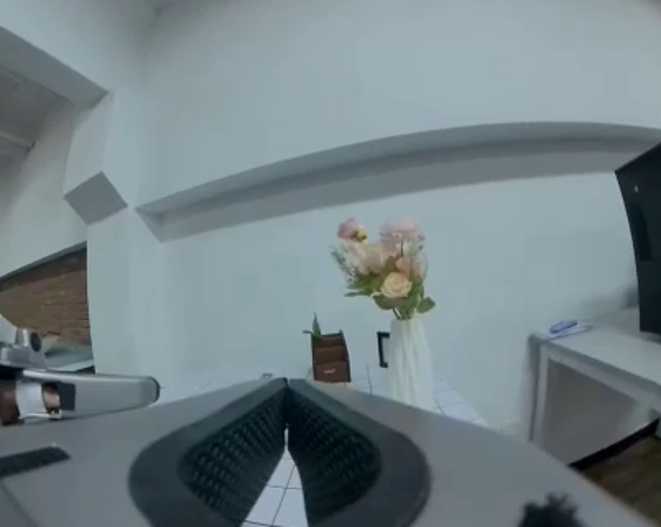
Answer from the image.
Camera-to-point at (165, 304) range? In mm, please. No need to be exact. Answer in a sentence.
The photo places the point at (165, 304) at a depth of 1034 millimetres.
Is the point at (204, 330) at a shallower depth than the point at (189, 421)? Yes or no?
no
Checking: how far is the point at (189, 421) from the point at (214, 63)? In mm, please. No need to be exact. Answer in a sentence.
Measured point to point, the point at (189, 421) and the point at (214, 63) are 1413 millimetres apart.
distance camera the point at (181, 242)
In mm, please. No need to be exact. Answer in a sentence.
The point at (181, 242) has a depth from the camera of 1035 millimetres.
